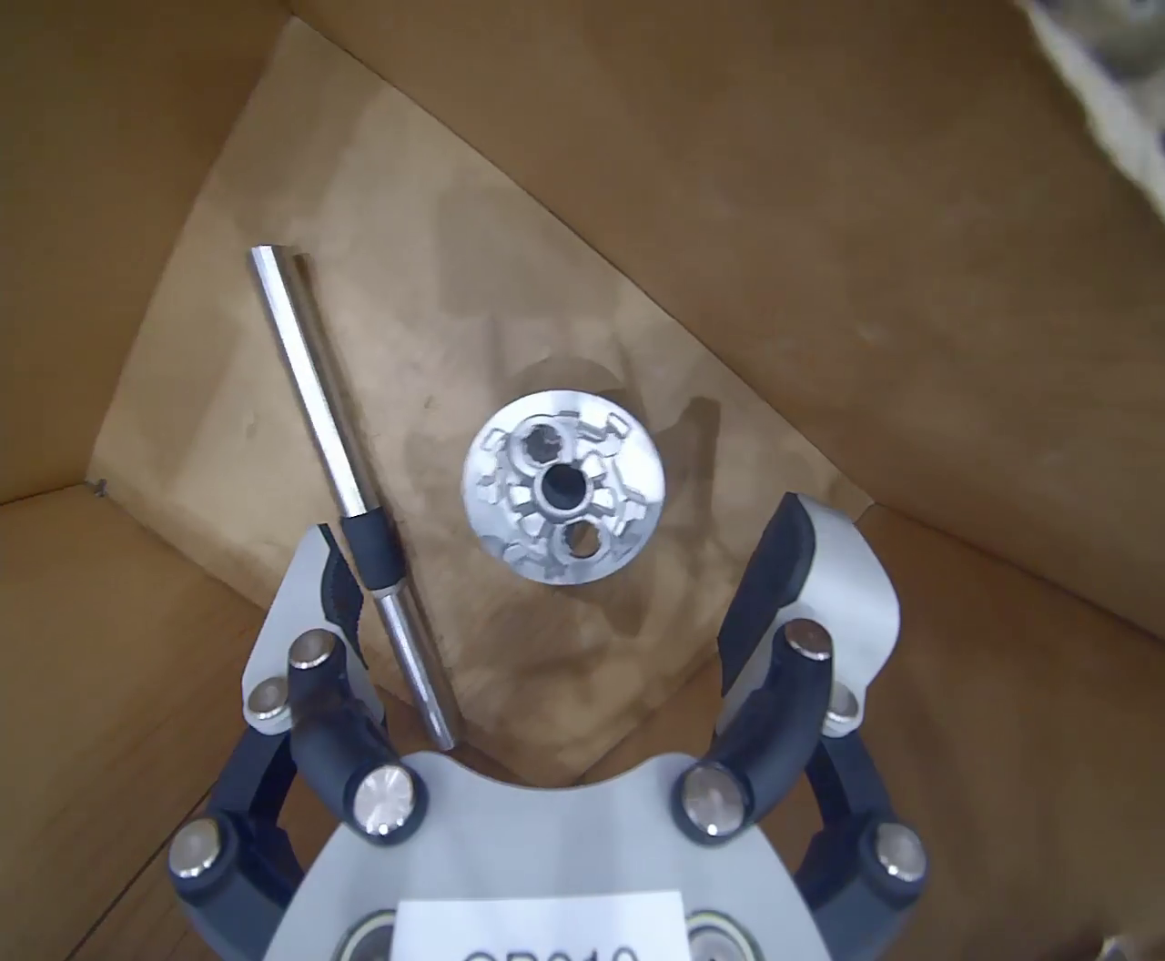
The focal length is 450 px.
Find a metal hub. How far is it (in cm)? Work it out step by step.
Location: (564, 475)
Opposite edges: (507, 562), (621, 408)
Size in the image = sqrt((621 - 507)**2 + (562 - 408)**2) = 192 px
Real size ~ 6.2 cm
Distance = focal length * real size / size in the image = 450 * 6.2 / 192 = 14.5 cm
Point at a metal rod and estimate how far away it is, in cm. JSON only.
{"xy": [293, 311], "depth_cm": 16.0}
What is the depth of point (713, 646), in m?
0.204
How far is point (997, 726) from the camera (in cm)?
8.7
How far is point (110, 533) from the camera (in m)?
0.193
